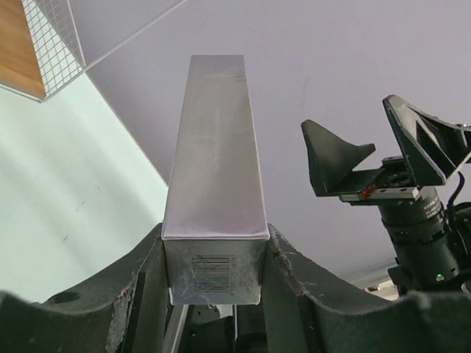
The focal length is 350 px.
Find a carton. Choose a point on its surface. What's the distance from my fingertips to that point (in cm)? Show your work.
Where the fingertips would meet: at (215, 231), depth ≈ 14.9 cm
Carton: at (215, 168), depth ≈ 14.9 cm
Forward = object depth - fingertip depth = 14.9 - 14.9 = 0.0 cm
Right of the fingertips ≈ 0.0 cm
Down from the fingertips ≈ -2.6 cm
Total distance = √(forward² + right² + down²) = √(0.0² + 0.0² + (-2.6)²) = 2.6 cm
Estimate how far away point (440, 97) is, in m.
0.604
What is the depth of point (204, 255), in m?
0.126
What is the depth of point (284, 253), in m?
0.106
